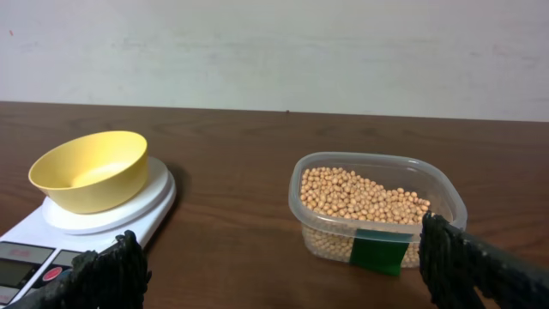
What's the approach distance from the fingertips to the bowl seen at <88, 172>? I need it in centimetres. 23.5 centimetres
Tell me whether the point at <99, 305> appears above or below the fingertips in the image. below
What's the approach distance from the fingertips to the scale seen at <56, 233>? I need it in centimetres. 16.1 centimetres
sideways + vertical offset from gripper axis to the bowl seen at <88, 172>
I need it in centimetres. 23.4 centimetres left; 9.7 centimetres down
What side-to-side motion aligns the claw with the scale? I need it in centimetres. 23.4 centimetres left
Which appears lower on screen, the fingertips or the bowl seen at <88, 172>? the fingertips
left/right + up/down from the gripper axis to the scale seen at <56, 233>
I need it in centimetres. 23.4 centimetres left; 13.1 centimetres down
